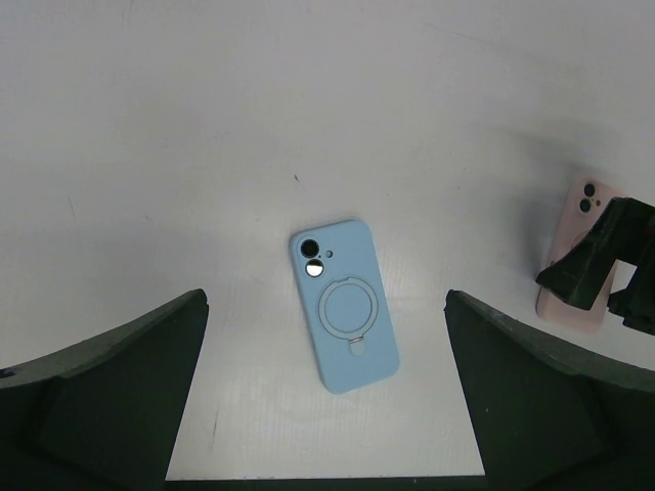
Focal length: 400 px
Operator: Please estimate how far the surface at (72, 102) lies from the surface at (385, 231).
Robot: 281mm.
Operator: What's the z-distance of the surface at (354, 130) from the camera?
Robot: 370mm.
Operator: What distance is there between the surface at (497, 466) and the surface at (106, 303)?
Robot: 310mm.
Operator: Pick the farther one: the surface at (123, 108) or the surface at (579, 312).
Robot: The surface at (579, 312).
Operator: What's the straight distance from the surface at (123, 108) over to the surface at (579, 312)?
Robot: 489mm.
Operator: how much deeper in the frame is the surface at (72, 102) than the surface at (497, 466)
Robot: 208mm.
Operator: What is the depth value of the surface at (385, 231)?
Robot: 378mm.
Operator: How far is the surface at (106, 303) from me, looking through this camera?
Robot: 319mm.
